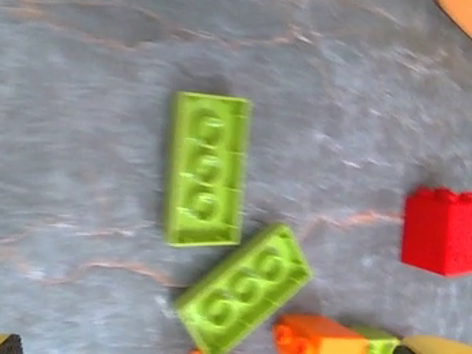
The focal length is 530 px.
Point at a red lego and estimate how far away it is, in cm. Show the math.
Location: (445, 230)
Edges: (441, 274), (449, 191)
Size in the image = sqrt((449 - 441)^2 + (274 - 191)^2) = 83 px
Actual size ≈ 4.4 cm
Distance = focal length * actual size / size in the image = 530 * 4.4 / 83 = 28.1 cm
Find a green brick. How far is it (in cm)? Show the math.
Location: (258, 277)
Edges: (191, 334), (298, 247)
Size in the image = sqrt((298 - 191)^2 + (334 - 247)^2) = 138 px
Actual size ≈ 6.5 cm
Distance = focal length * actual size / size in the image = 530 * 6.5 / 138 = 25.0 cm
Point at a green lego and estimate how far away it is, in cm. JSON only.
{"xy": [379, 343], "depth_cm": 27.7}
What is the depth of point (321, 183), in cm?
27.1
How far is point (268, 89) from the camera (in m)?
0.251
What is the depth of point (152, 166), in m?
0.226
